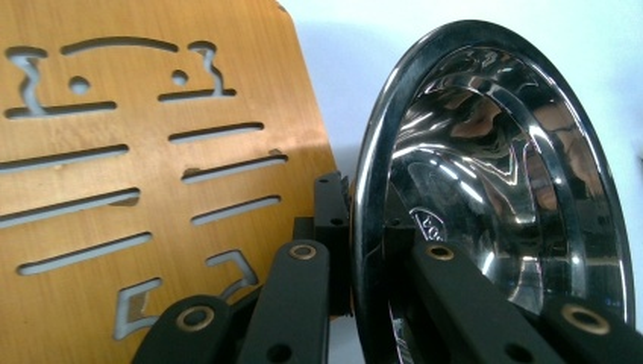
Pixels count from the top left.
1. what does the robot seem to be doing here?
gripping a metal bowl by its rim
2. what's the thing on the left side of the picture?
a wooden board with cut-out slots
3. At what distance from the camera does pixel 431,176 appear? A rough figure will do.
6 in
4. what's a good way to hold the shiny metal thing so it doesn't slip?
grip it firmly by the rim
